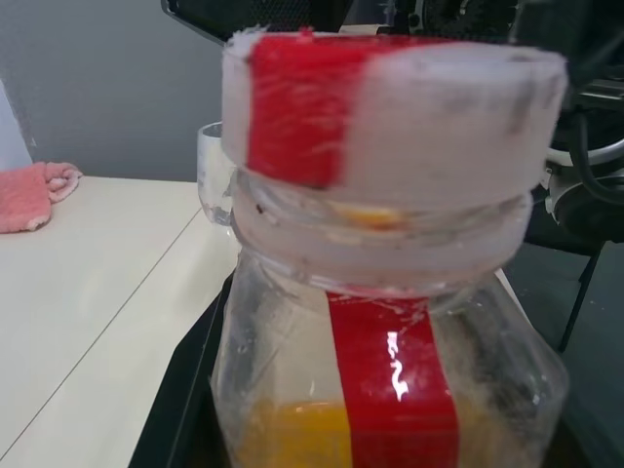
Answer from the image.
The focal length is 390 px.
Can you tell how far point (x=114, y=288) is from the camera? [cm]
Roughly 39.6 cm.
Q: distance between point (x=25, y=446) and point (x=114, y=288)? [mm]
Roughly 170 mm.
